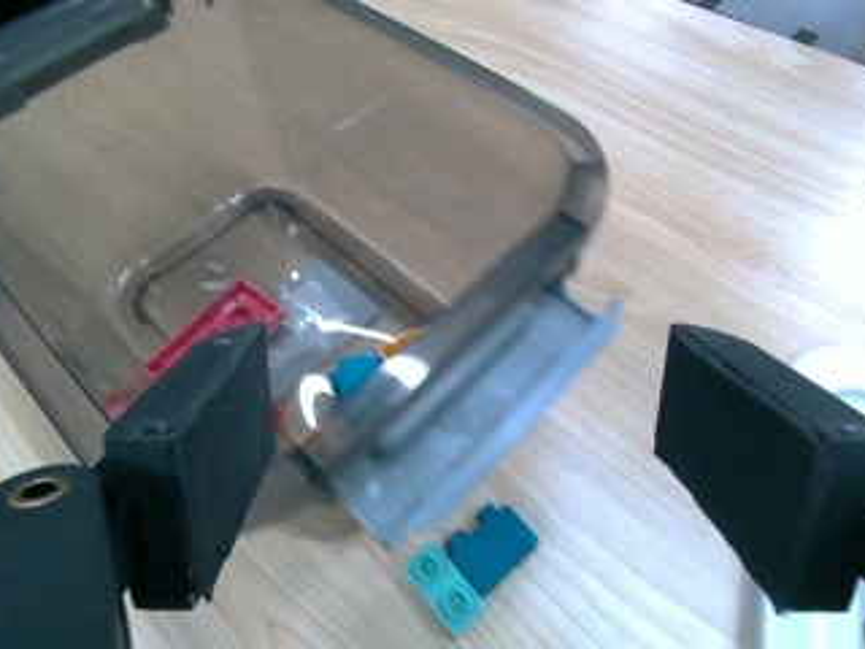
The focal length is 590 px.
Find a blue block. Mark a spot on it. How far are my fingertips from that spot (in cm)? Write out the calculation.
Where the fingertips would meet: at (463, 358), depth ≈ 11.2 cm
Blue block: at (487, 550), depth ≈ 22.3 cm
Forward = object depth − fingertip depth = 22.3 − 11.2 = 11.1 cm
Right of the fingertips ≈ 1.8 cm
Down from the fingertips ≈ 7.9 cm
Total distance = √(forward² + right² + down²) = √(11.1² + 1.8² + 7.9²) = 13.7 cm
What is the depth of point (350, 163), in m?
0.295
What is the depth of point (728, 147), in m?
0.346
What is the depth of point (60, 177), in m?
0.284
